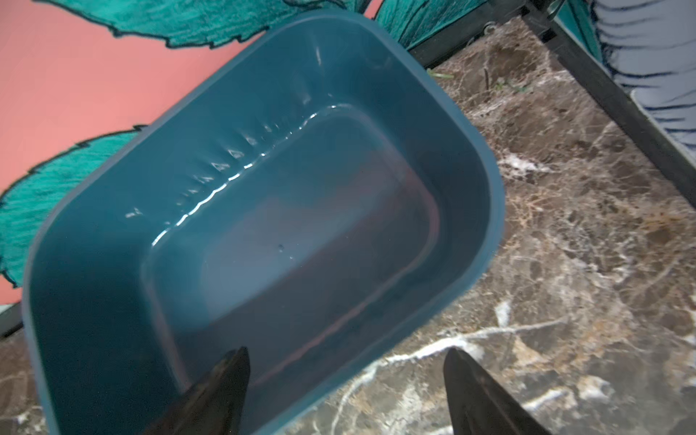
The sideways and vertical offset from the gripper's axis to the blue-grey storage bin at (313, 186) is 1.1 inches left and 1.0 inches up.
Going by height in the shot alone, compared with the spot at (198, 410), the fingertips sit higher.
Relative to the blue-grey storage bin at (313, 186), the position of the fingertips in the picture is lower.
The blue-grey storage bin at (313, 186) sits 5.0 inches from the gripper's fingertips.
